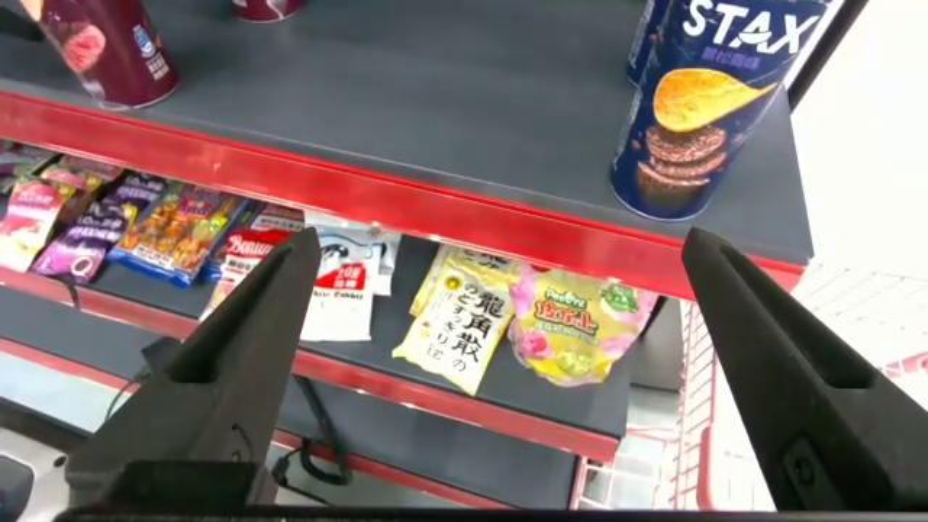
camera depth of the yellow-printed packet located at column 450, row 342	68.5 centimeters
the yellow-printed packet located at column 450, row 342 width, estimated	12.2 centimeters
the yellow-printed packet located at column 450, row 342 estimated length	17.6 centimeters
